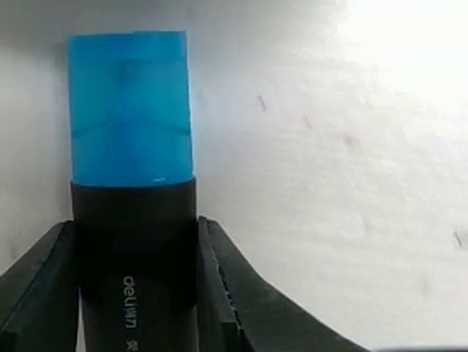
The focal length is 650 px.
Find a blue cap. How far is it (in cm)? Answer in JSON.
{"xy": [128, 106], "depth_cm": 13.1}
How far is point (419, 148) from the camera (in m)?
0.145
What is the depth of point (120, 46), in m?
0.131
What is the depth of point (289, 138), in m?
0.147
